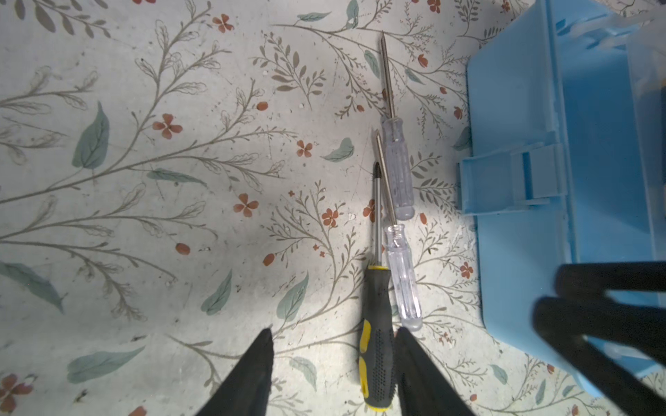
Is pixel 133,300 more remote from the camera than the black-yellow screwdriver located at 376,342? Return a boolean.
False
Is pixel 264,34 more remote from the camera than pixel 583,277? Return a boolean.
True
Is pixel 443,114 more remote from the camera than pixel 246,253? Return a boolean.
True
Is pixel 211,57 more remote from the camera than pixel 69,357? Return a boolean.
True
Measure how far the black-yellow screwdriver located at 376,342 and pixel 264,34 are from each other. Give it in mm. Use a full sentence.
The direct distance between the black-yellow screwdriver located at 376,342 and pixel 264,34 works out to 212 millimeters.
